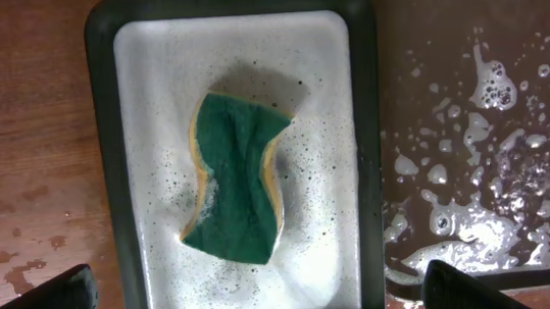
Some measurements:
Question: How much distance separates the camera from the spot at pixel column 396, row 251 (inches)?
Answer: approx. 11 in

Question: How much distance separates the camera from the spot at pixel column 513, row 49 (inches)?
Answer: approx. 11 in

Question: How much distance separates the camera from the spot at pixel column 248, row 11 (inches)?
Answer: approx. 10 in

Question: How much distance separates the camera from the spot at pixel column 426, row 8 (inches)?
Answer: approx. 11 in

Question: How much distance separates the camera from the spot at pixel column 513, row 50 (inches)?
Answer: approx. 11 in

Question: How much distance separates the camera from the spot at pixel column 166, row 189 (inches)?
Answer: approx. 10 in

